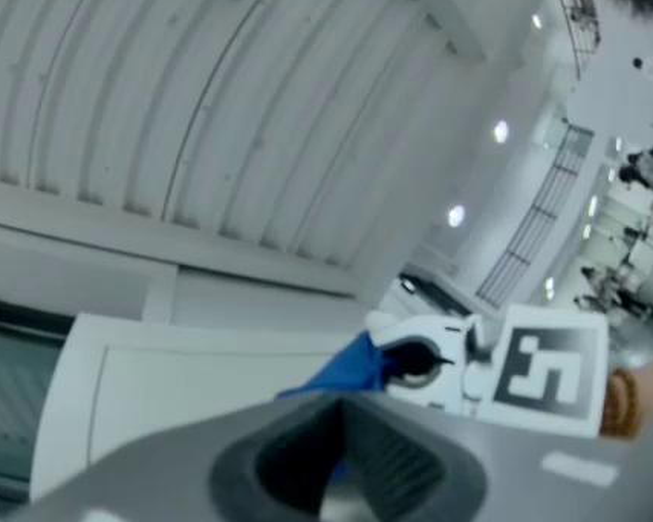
Say the depth of the spot at 523,199.
Looks like 5.33 m.
How far does the cloth at pixel 343,368 lie from the point of view of this shot?
Its depth is about 0.15 m.
How far away from the viewer does the spot at 395,355 sit?
Close to 0.19 m.
Looking at this photo, what's the depth of the spot at 528,210?
5.24 m, roughly.
